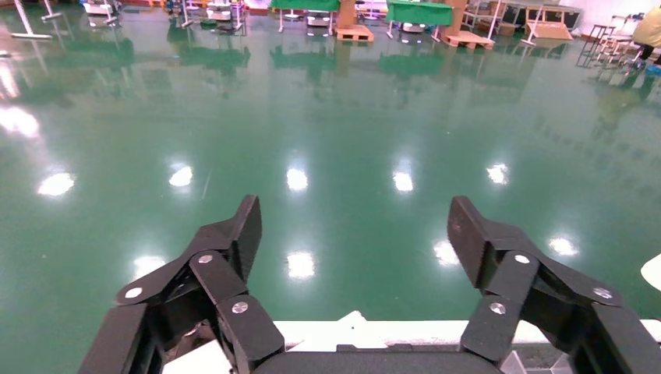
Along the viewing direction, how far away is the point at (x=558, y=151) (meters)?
2.840m

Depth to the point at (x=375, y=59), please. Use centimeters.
457.6cm

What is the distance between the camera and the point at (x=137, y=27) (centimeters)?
485.0cm

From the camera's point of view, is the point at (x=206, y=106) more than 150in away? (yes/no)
no

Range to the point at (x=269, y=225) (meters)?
1.754m

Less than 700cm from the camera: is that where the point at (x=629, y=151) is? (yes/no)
yes

